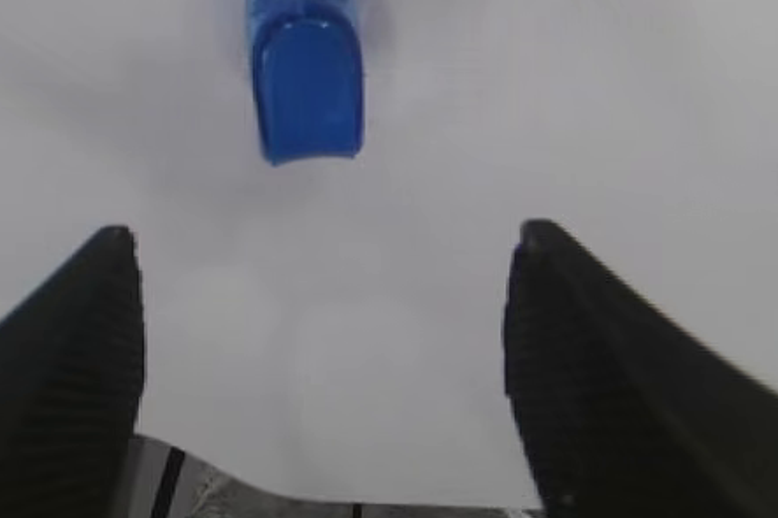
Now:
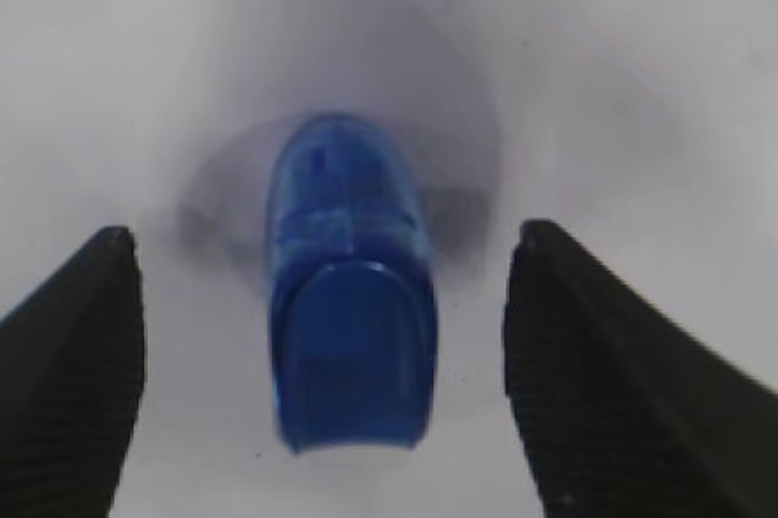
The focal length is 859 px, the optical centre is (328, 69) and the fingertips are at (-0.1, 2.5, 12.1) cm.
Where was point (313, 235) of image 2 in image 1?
[276, 7]
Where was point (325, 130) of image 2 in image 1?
out of view
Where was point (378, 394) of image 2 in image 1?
[327, 116]
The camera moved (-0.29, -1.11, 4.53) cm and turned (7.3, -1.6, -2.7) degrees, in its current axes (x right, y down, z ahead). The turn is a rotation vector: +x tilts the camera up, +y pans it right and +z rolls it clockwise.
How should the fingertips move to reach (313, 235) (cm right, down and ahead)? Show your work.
Match in image 1: (276, 7)
Lens distortion: small
With the camera's turn undone = (276, 7) rotated by (-7.3, 1.6, 2.7) degrees = (301, 115)
Parallax in y = 115 − 235 = -120 px
Pixels from centre = 115 − 69 = 46 px
Depth = (focal length × move down − pixels from centre × move ahead) ÷ parallax = (859 × (-1.11) − 46 × 4.53) ÷ (-120) = (-953.49 − 208.38) ÷ (-120) = -1161.87 ÷ (-120) = 9.7 cm
Right of the camera = (x − centre x) × depth ÷ focal length = (313 − 328) × 9.7 ÷ 859 = -0.2 cm
Down from the camera = (y − centre y) × depth ÷ focal length = (235 − 69) × 9.7 ÷ 859 = 1.9 cm
Offset = (right, down, depth) − fingertips = (-0.2, 1.9, 9.7) − (-0.1, 2.5, 12.1) = (-0.1, -0.6, -2.4) cm
Between the fingers? maybe
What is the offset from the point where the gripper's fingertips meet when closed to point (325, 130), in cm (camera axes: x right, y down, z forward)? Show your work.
Match in image 1: out of view, so can't triangulate
Depth by eye ≈ 11.7 cm
Right of the camera = (x − centre x) × depth ÷ focal length = (325 − 328) × 11.7 ÷ 859 = 0.0 cm
Down from the camera = (y − centre y) × depth ÷ focal length = (130 − 69) × 11.7 ÷ 859 = 0.8 cm
Offset = (right, down, depth) − fingertips = (0.0, 0.8, 11.7) − (-0.1, 2.5, 12.1) = (0.1, -1.7, -0.4) cm
Between the fingers? maybe
